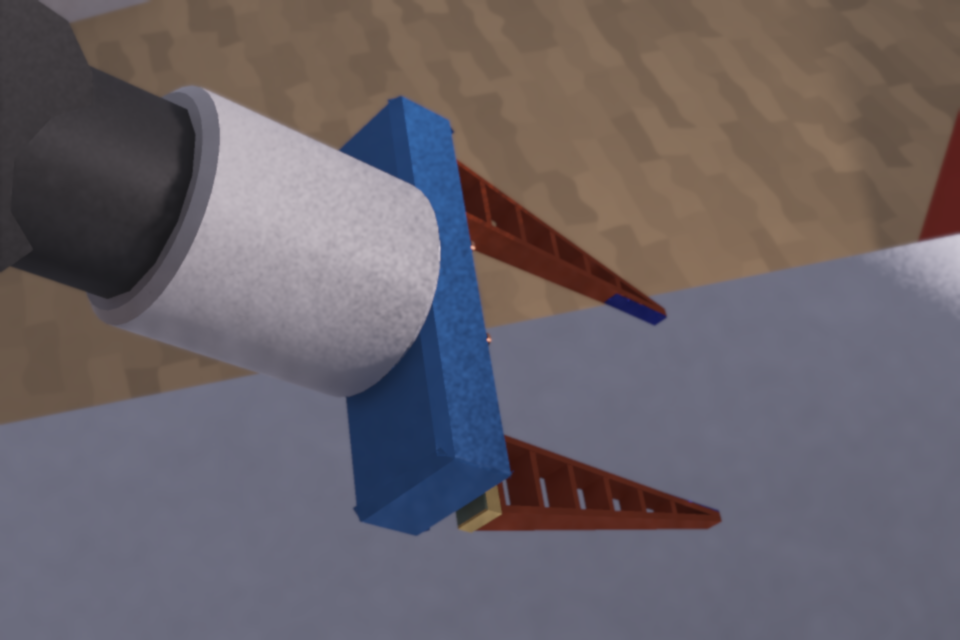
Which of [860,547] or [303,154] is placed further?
[860,547]

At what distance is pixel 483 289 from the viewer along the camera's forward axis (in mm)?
2204

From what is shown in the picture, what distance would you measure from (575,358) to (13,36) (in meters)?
0.62

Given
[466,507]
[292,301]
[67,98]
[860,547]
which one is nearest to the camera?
[67,98]

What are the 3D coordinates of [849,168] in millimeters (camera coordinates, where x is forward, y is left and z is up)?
(2470, -683, 280)

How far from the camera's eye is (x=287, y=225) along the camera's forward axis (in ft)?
1.08

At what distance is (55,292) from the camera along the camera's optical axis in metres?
2.18

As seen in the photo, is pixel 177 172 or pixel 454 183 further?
pixel 454 183

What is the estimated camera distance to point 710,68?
8.904 ft

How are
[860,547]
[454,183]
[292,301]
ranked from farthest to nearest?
[860,547], [454,183], [292,301]

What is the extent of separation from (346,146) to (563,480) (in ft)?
0.41

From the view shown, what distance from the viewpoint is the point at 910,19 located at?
2872mm

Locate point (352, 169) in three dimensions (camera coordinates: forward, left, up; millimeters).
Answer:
(356, 34, 40)

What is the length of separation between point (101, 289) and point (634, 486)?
178 mm

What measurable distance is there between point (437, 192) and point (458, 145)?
83.54 inches

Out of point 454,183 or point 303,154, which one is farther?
point 454,183

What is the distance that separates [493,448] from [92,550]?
0.47 metres

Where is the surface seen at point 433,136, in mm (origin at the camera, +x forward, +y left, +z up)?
(414, 14, 57)

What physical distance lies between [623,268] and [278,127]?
1926 mm

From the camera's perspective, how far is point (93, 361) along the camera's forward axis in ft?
6.77

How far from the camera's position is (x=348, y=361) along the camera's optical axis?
356mm

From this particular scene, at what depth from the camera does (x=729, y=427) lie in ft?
2.74

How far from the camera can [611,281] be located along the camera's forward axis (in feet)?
1.58
